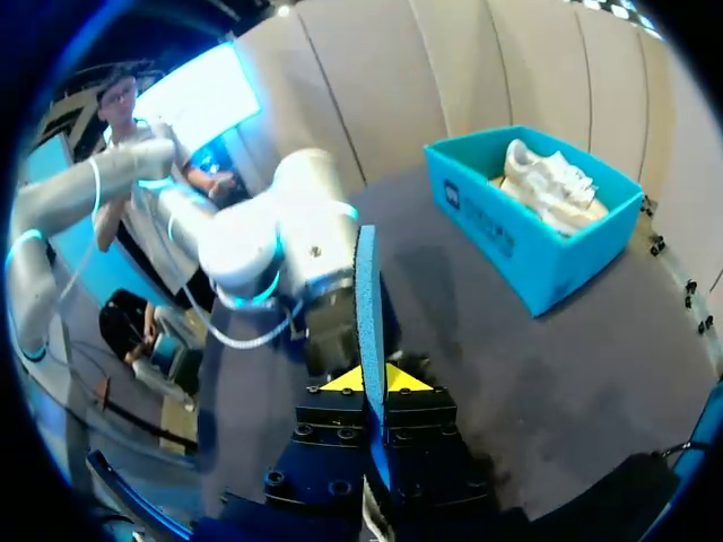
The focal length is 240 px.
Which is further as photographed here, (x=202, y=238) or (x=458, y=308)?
(x=458, y=308)

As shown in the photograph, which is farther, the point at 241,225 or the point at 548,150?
the point at 548,150

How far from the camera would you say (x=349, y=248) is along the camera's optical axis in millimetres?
238

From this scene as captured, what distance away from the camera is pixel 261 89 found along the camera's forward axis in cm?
109.3

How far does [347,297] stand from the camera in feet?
0.74

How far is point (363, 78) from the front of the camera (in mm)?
1118

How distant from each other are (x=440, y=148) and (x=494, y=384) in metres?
0.46

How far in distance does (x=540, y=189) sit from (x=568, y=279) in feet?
0.72

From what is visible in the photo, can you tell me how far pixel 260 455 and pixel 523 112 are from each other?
2462 mm

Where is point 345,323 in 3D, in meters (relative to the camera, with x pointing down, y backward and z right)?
(0.040, -0.203, -0.028)

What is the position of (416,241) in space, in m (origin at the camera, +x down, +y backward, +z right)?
(-0.073, -0.468, 0.077)

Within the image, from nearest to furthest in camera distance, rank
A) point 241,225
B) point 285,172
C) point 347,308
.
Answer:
point 347,308, point 241,225, point 285,172

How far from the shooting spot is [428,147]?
440mm

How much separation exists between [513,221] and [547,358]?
188 mm

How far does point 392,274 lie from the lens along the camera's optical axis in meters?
0.43

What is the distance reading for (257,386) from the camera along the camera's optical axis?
0.35m

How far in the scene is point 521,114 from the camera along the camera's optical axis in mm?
1395

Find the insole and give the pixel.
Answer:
[365, 306]
